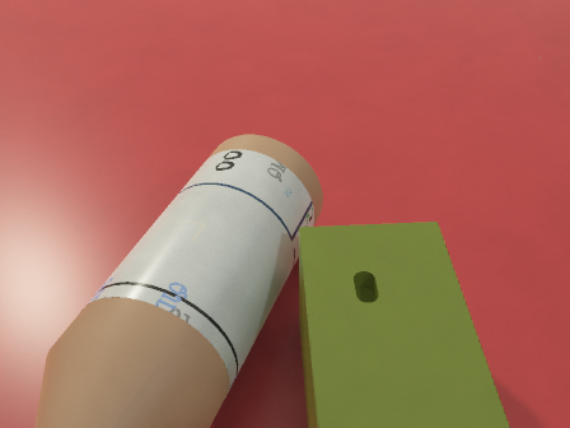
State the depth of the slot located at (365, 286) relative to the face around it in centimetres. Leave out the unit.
0.9
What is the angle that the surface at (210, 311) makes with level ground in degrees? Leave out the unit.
43
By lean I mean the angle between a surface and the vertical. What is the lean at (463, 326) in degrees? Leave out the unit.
90
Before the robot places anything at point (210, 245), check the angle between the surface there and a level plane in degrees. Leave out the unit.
18
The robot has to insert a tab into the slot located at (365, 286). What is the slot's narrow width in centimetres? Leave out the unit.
0.9
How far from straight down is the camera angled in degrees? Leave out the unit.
51
